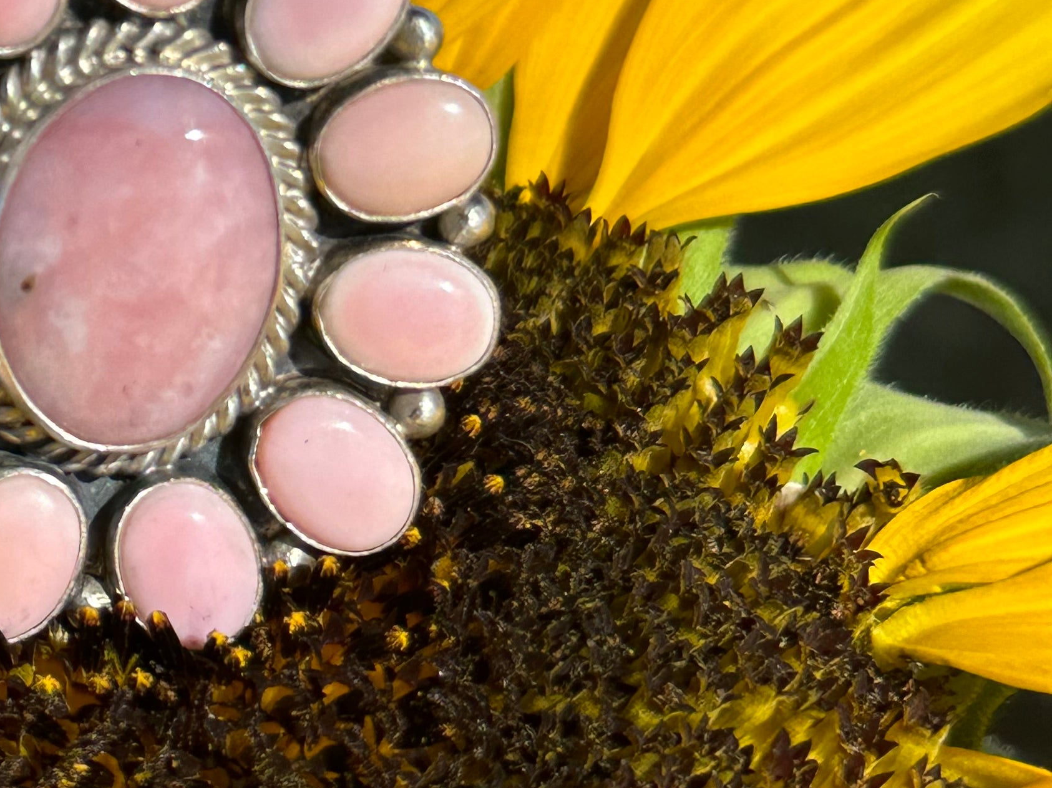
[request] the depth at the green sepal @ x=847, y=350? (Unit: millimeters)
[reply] approx. 200 millimeters
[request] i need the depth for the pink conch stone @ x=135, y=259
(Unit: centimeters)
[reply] approx. 18.6 centimeters
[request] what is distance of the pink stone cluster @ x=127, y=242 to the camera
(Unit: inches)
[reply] approx. 7.3 inches
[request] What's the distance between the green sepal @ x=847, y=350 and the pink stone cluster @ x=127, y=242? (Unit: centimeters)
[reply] approx. 4.2 centimeters
